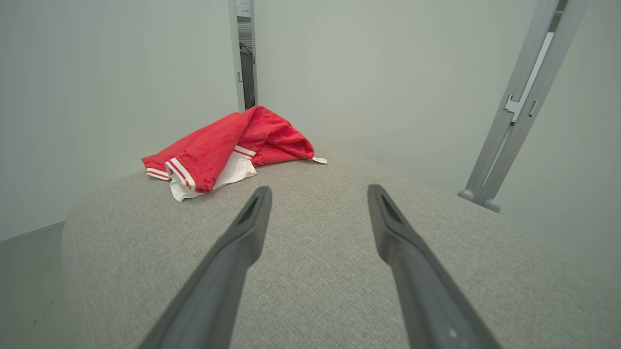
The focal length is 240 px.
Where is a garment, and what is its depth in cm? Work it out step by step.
Position in the image: (251, 138)
Edges: (151, 175), (293, 128)
Size in pixels = √((293 - 151)² + (175 - 128)²) = 150 px
Physical size ≈ 27.4 cm
Depth = focal length × physical size / size in pixels = 240 × 27.4 / 150 = 43.8 cm
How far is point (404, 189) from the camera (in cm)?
40.8
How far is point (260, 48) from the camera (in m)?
1.09
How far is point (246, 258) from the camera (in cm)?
8.3
